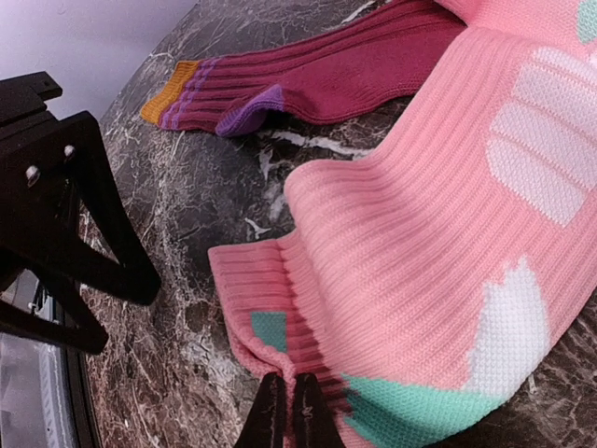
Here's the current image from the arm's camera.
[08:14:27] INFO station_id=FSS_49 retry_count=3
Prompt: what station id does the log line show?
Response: the station id in the log is FSS_49.

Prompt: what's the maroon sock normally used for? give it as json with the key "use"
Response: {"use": "covering a foot and keeping it warm"}

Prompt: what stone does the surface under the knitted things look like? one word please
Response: marble

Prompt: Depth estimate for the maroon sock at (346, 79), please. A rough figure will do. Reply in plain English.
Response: Close to 138 mm.

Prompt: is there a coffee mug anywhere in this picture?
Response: no, there's no coffee mug in view.

